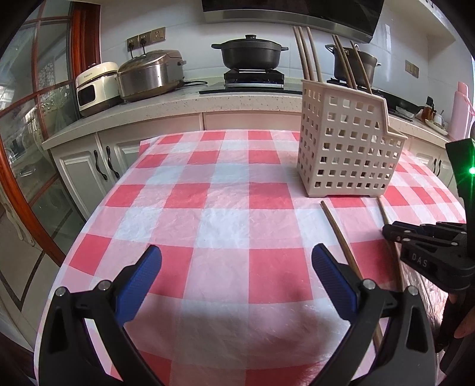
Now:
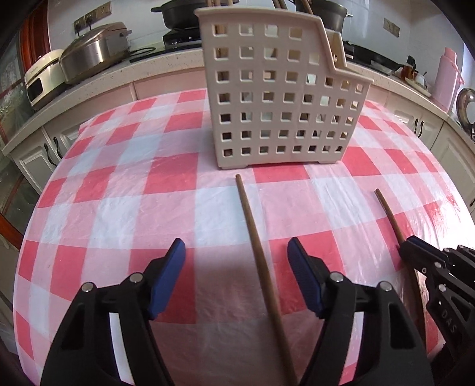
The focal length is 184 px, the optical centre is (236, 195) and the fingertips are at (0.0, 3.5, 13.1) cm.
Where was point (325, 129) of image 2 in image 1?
[377, 171]
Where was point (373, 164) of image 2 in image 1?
[404, 198]
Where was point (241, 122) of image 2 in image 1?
[331, 163]
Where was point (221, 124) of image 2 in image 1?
[320, 163]
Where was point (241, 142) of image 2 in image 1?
[328, 177]
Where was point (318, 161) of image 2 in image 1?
[369, 194]
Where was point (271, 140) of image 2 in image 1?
[345, 178]
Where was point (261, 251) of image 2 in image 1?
[349, 250]
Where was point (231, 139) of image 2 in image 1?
[322, 175]
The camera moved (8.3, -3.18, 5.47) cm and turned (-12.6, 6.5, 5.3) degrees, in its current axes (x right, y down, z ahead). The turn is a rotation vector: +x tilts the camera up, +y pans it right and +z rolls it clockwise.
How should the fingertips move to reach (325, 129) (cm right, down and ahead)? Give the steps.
Match in image 1: (377, 171)
Lens distortion: too large to triangulate
Estimated depth ≈ 15.0 cm
Right of the camera ≈ 8.3 cm
Down from the camera ≈ -6.2 cm
From the fingertips = (right, down, depth) − fingertips = (8.3, -6.2, 15.0) − (0.0, 3.5, 13.1) = (8.3, -9.7, 1.9) cm
Between the fingers? no
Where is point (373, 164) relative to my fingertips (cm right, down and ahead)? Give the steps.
Match in image 1: (404, 198)
Lens distortion: too large to triangulate
Estimated depth ≈ 19.2 cm
Right of the camera ≈ 18.2 cm
Down from the camera ≈ -4.1 cm
From the fingertips = (right, down, depth) − fingertips = (18.2, -4.1, 19.2) − (0.0, 3.5, 13.1) = (18.2, -7.6, 6.1) cm
Between the fingers? no
